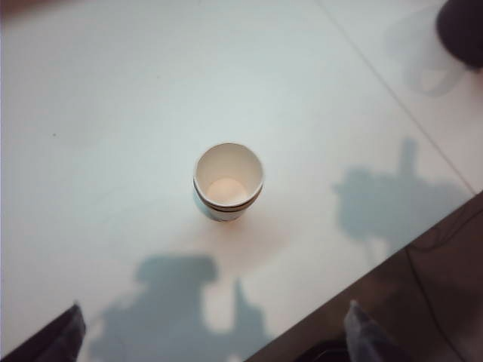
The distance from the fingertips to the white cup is 331 mm.
